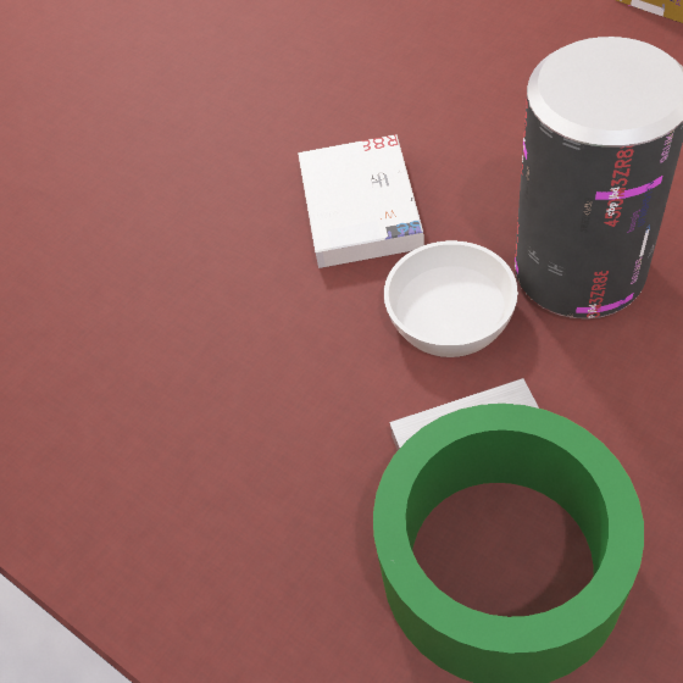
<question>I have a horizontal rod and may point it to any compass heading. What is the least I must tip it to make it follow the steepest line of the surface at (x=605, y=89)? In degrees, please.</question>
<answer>0°.</answer>
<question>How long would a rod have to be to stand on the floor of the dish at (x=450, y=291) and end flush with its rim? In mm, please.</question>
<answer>14 mm.</answer>
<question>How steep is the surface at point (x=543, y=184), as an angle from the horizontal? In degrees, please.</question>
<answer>90°.</answer>
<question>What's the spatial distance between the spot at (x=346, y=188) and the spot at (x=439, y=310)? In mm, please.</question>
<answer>94 mm.</answer>
